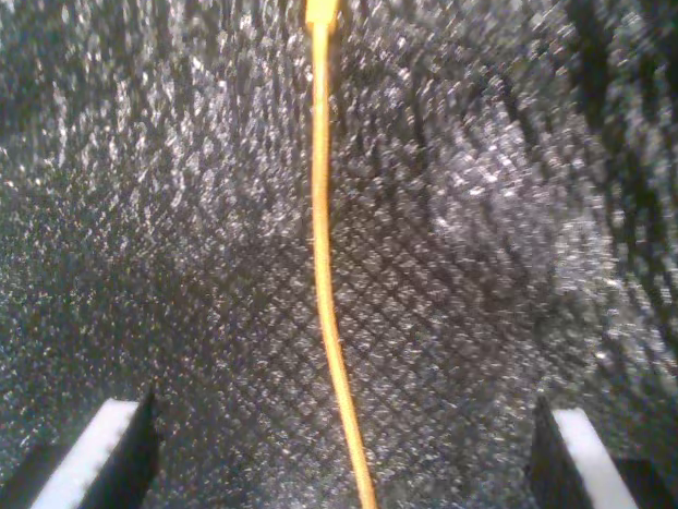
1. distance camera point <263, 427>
Approximately 28.0cm.
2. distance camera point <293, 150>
Approximately 27.7cm.
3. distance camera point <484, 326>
Approximately 27.5cm.
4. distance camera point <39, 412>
Approximately 28.2cm.
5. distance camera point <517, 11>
Approximately 27.2cm.
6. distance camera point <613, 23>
Approximately 27.1cm.
